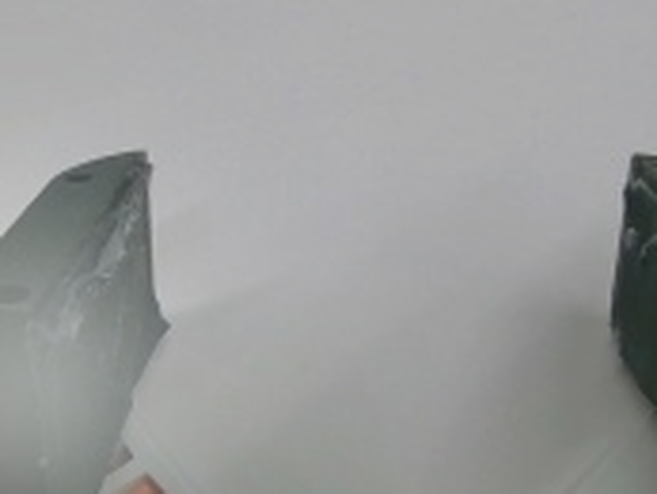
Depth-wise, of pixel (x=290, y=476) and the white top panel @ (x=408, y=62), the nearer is pixel (x=290, y=476).
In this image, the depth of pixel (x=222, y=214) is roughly 0.11 metres.
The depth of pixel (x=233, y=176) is 0.11 metres.
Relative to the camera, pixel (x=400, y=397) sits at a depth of 0.09 metres.
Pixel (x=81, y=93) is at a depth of 0.14 metres.
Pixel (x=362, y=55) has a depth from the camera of 0.15 metres.
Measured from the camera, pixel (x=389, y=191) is 0.11 metres away.
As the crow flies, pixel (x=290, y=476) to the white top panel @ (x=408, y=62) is 0.09 metres.
